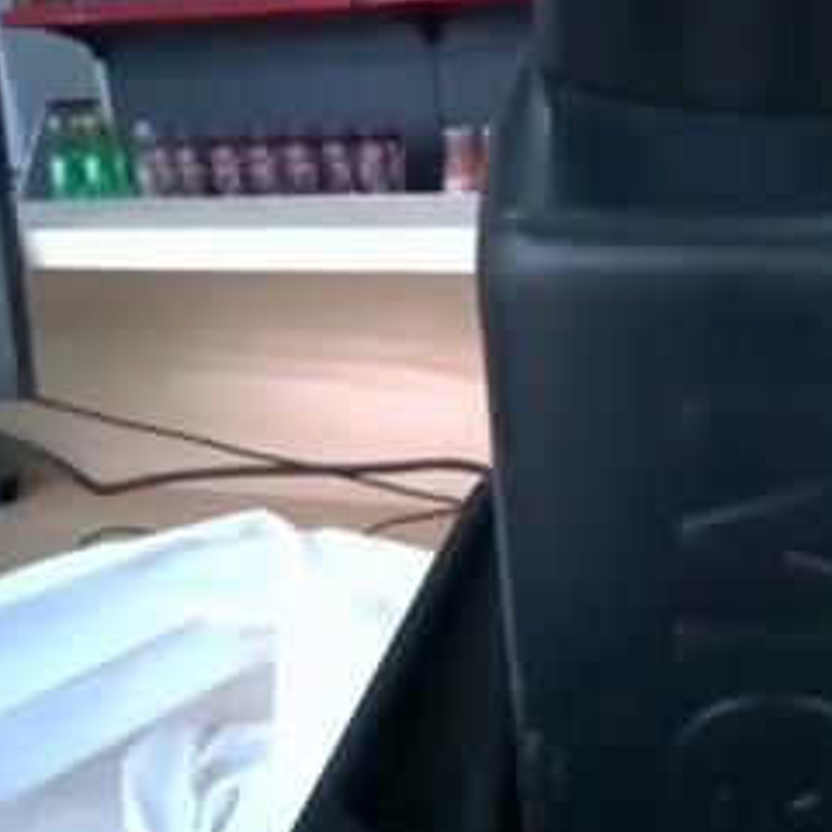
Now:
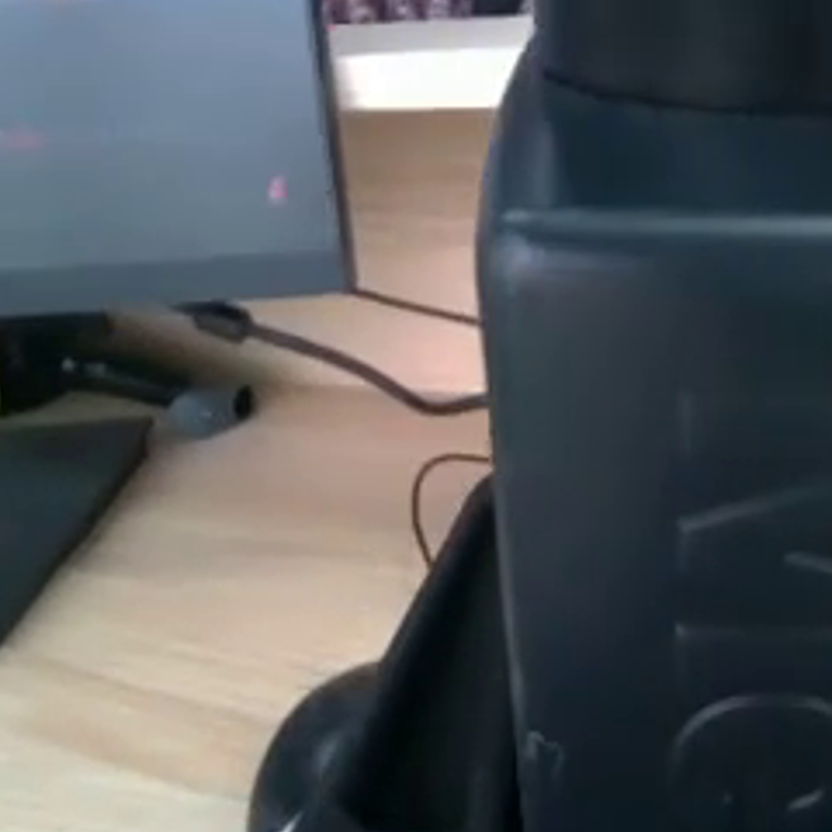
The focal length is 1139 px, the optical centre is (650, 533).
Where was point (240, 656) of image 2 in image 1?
out of view
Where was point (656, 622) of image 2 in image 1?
on the gripper
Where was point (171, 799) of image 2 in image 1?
out of view
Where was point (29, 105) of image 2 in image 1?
out of view
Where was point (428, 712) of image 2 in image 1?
on the gripper
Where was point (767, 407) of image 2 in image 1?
on the gripper
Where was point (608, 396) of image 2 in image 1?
on the gripper
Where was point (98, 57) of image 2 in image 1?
out of view
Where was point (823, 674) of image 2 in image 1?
on the gripper
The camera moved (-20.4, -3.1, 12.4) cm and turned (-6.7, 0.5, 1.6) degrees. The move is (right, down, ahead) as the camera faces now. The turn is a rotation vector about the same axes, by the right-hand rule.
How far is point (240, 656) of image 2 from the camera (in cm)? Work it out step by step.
Same point in image 1: out of view, so can't triangulate
Depth by eye ≈ 39.8 cm
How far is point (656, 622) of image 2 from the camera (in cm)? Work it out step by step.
Same point in image 1: it moves with the camera, so can't triangulate
Depth by eye ≈ 6.5 cm
